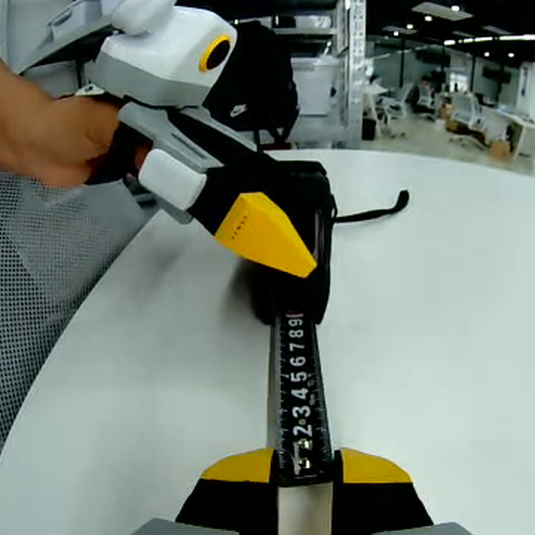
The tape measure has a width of 0.021 metres.
